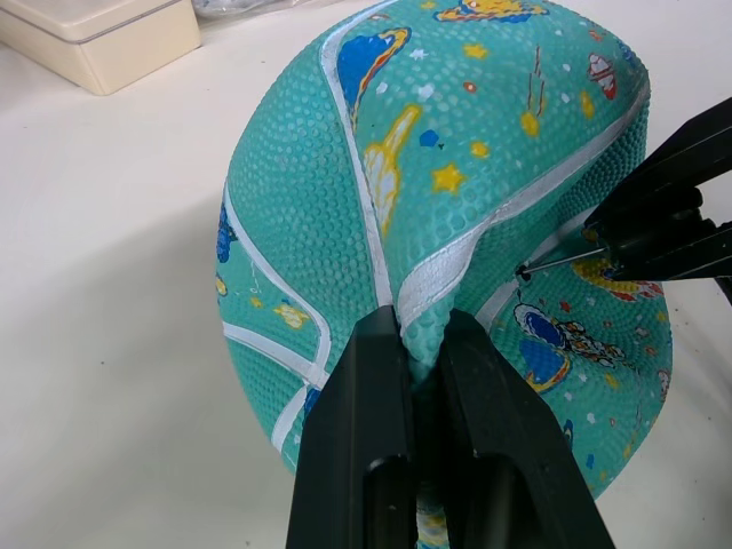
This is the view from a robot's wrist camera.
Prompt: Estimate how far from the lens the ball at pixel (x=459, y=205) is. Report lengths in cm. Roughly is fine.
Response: 7 centimetres.

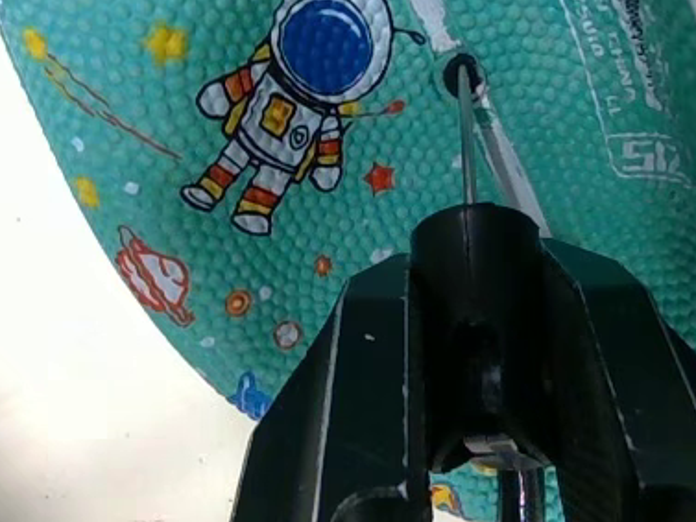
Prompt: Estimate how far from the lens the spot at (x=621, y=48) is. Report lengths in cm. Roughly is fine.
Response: 9 centimetres.

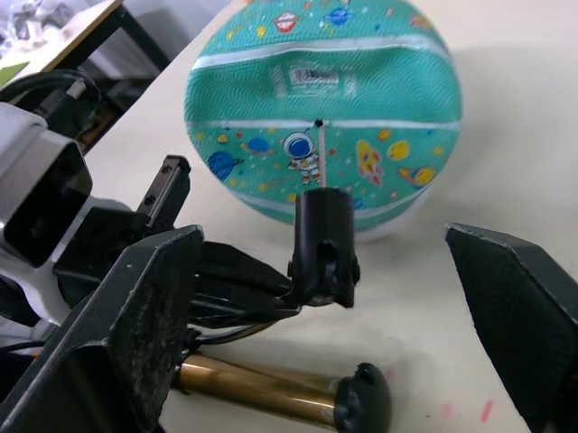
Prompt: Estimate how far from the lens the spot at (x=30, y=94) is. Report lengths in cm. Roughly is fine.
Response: 16 centimetres.

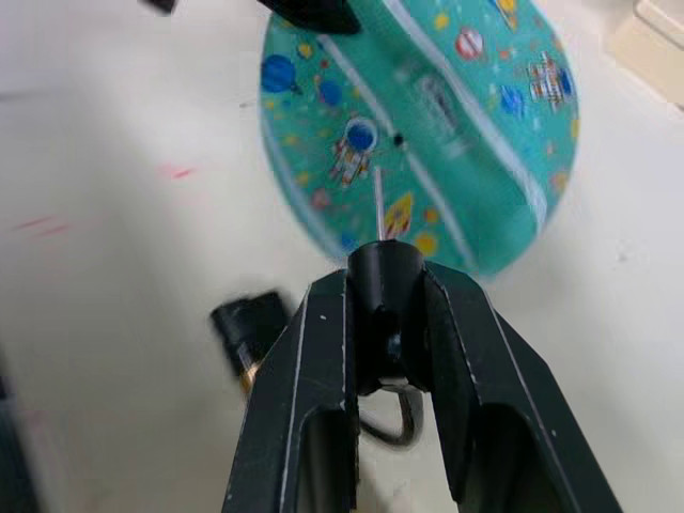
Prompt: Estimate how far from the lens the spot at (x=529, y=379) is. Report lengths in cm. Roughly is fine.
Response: 6 centimetres.

